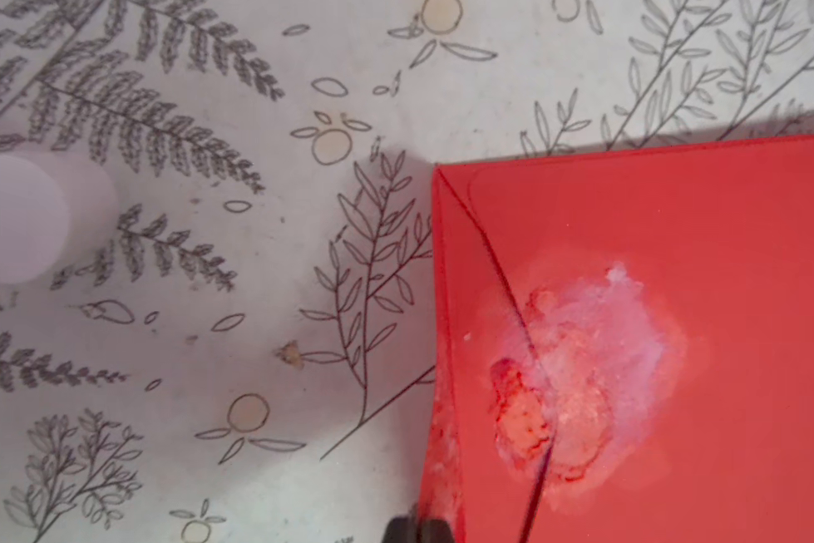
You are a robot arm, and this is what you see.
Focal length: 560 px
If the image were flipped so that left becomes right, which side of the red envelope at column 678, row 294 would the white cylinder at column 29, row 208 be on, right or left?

Right.

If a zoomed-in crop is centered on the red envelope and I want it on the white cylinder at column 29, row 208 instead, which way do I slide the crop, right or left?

Left.

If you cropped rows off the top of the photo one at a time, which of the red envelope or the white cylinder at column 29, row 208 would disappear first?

The white cylinder.

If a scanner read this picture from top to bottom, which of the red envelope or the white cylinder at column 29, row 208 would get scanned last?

The red envelope.

